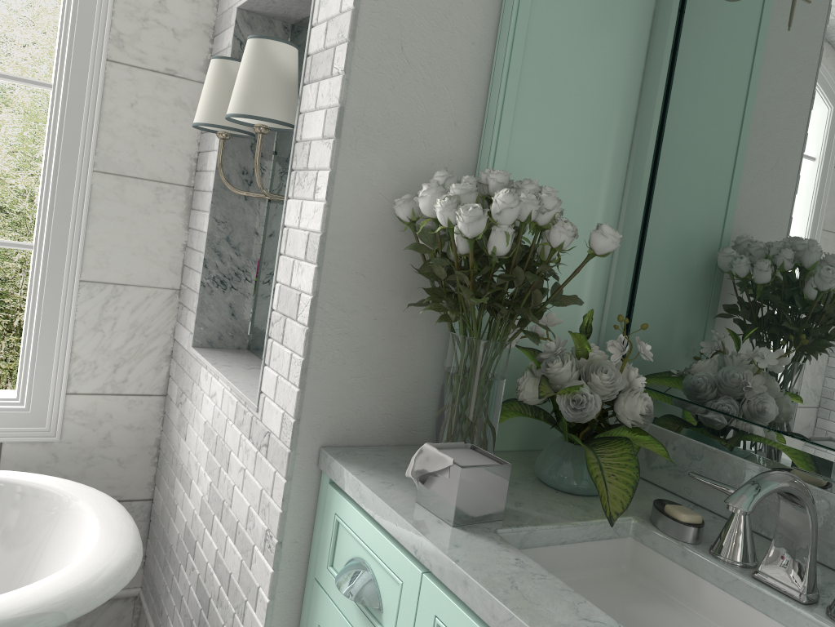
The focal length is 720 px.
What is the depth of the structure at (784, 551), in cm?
115.3
